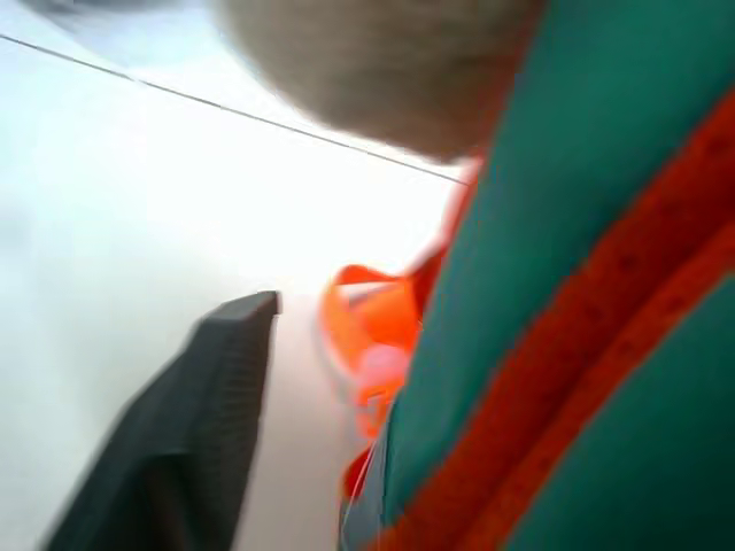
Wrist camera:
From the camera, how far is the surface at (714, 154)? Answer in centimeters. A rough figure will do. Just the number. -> 5
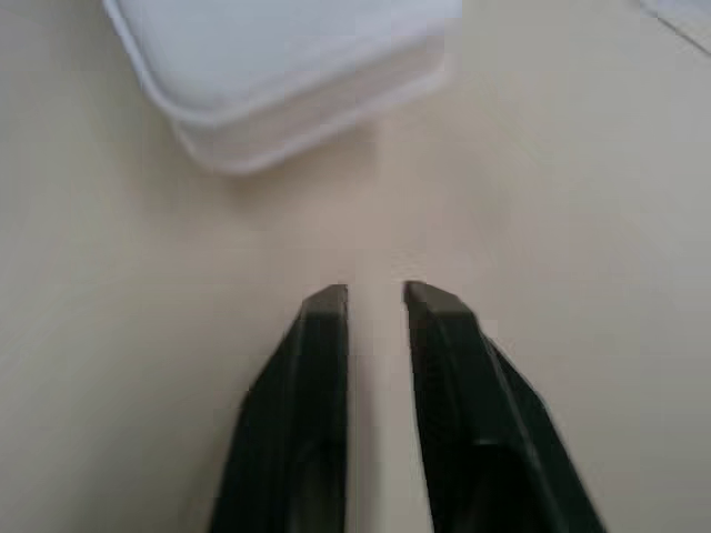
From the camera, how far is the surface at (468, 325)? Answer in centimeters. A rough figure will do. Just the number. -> 7
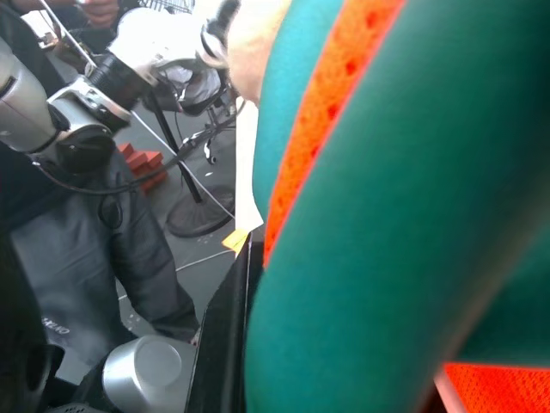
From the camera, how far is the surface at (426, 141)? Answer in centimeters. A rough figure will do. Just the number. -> 5
